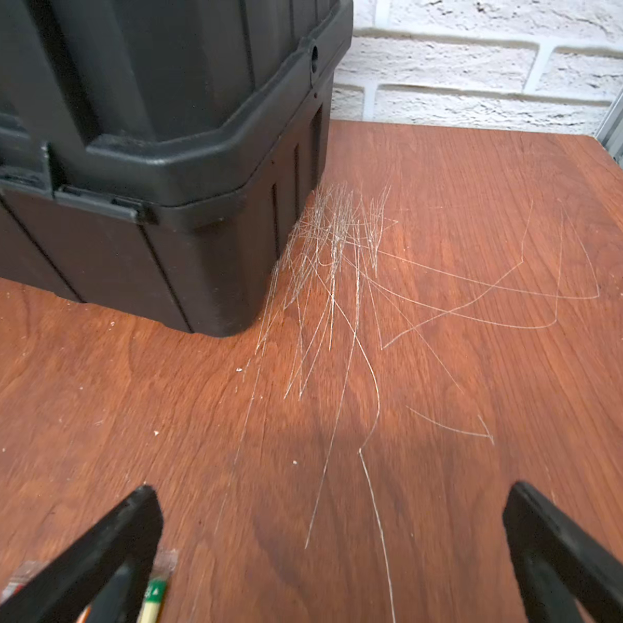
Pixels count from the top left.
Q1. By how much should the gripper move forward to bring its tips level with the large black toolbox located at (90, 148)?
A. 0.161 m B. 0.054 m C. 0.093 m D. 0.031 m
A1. B

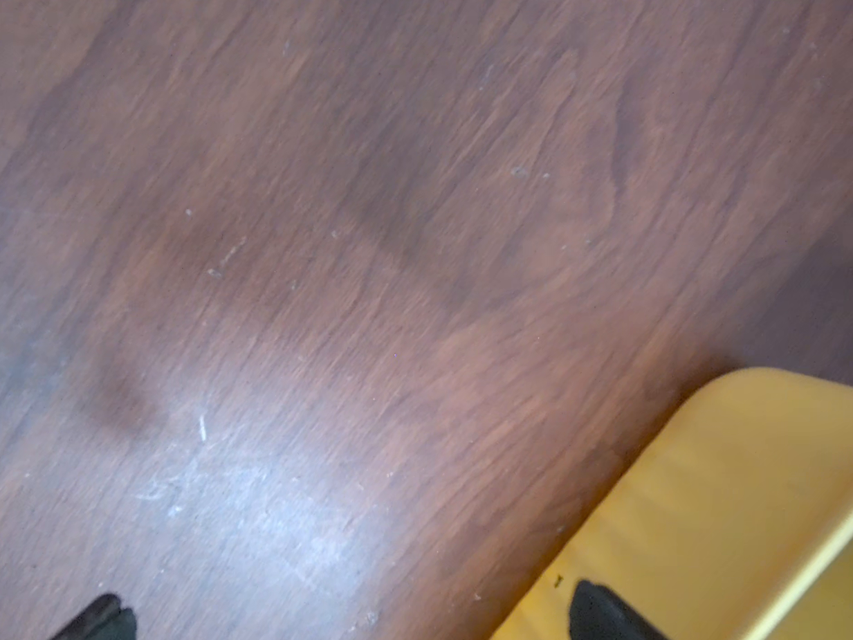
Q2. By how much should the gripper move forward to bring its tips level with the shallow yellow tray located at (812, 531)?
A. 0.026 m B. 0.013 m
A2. A

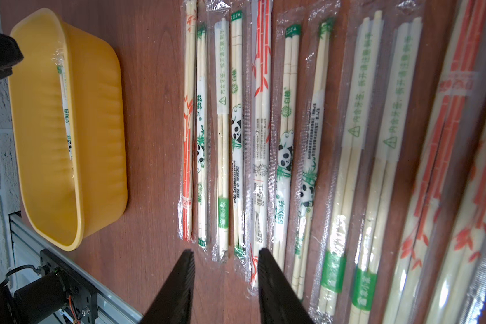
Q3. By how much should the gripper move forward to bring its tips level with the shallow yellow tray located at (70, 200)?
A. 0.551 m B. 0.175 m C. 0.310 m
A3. B

